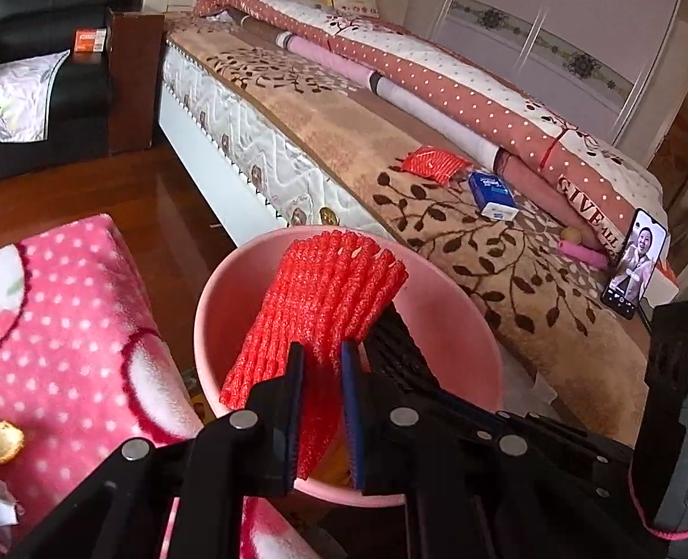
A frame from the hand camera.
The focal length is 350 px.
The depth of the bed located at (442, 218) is 42.9cm.
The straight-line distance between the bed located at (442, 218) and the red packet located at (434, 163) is 9.1cm.
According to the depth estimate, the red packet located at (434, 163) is 46.2cm from the camera.
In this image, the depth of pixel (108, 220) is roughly 24.8cm.
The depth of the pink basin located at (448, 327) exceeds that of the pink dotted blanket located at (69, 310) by 11.4cm.
